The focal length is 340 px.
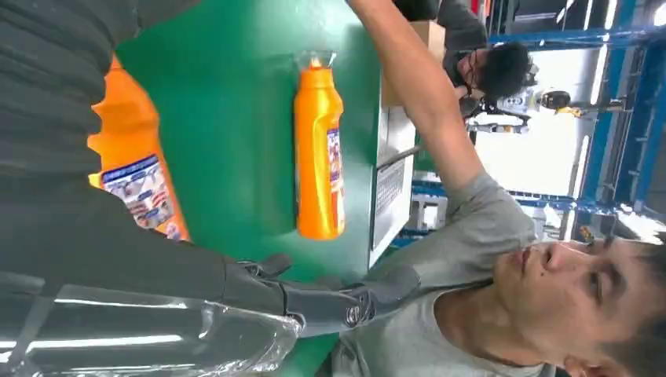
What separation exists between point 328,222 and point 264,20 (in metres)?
0.303

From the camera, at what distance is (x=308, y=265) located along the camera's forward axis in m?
0.628

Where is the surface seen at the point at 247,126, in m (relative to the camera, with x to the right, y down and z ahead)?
(-0.108, -0.081, 0.424)

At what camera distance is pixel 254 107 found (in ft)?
1.431

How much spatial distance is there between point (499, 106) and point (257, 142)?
3.516 meters

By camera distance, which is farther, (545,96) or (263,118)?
(545,96)

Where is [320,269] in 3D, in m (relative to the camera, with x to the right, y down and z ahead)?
(-0.026, 0.158, 0.687)

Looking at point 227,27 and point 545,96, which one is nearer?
point 227,27

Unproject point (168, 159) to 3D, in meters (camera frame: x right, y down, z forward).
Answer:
(-0.156, -0.030, 0.318)

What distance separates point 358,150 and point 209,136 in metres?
0.491

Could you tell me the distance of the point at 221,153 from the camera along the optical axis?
0.386 meters

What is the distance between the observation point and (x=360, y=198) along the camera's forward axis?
869mm

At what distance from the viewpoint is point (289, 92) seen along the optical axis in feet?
1.678

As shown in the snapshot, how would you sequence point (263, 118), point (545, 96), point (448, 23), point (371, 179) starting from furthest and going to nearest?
point (545, 96) > point (448, 23) > point (371, 179) > point (263, 118)

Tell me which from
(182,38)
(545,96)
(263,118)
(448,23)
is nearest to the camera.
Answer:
(182,38)

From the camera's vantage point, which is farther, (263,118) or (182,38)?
(263,118)

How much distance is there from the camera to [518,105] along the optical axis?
3.324 metres

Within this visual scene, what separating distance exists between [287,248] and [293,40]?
322mm

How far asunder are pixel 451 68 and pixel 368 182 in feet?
2.583

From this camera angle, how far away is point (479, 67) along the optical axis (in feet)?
4.176

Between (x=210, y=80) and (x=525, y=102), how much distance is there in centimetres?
363.9

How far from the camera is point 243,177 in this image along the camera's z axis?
1.399 ft

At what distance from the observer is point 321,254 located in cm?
68.4
